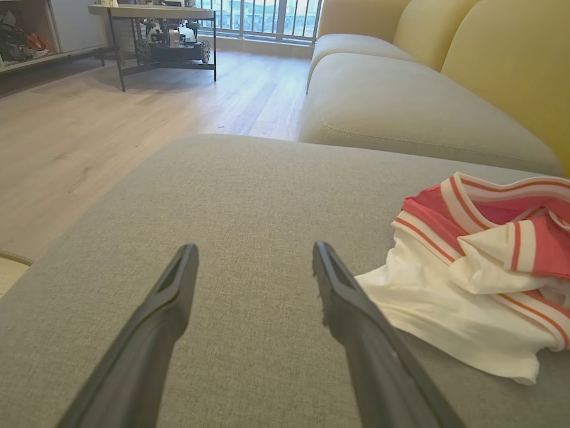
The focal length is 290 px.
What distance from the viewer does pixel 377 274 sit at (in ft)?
0.767

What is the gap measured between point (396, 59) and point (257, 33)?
2.038 meters

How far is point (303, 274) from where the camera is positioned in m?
0.238

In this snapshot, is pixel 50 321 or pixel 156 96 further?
pixel 156 96

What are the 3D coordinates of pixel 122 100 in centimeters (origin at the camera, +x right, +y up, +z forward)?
(-88.1, 62.1, 146.9)

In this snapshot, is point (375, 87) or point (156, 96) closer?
point (375, 87)

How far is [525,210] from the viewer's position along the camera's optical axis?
253 mm

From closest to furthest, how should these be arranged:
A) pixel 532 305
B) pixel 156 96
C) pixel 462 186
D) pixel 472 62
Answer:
pixel 532 305
pixel 462 186
pixel 472 62
pixel 156 96

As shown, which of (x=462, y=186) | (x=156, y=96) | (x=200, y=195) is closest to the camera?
(x=462, y=186)

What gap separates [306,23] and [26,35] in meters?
2.273

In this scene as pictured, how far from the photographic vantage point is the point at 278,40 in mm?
2820

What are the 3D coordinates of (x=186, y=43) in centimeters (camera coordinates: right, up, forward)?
(-77.5, 135.7, 217.6)

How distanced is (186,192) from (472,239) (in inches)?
10.69

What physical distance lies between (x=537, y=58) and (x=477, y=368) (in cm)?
91.7

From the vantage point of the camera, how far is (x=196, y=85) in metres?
1.799

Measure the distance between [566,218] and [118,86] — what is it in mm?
2013

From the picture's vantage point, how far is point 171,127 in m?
1.272

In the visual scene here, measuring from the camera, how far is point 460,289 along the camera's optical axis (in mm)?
229

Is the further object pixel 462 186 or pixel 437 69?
pixel 437 69

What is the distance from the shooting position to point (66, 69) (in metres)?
1.837

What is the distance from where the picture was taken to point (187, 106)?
1483 millimetres

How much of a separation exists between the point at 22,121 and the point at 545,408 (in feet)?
5.723

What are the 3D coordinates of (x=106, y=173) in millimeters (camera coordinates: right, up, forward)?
(-615, 141, 936)
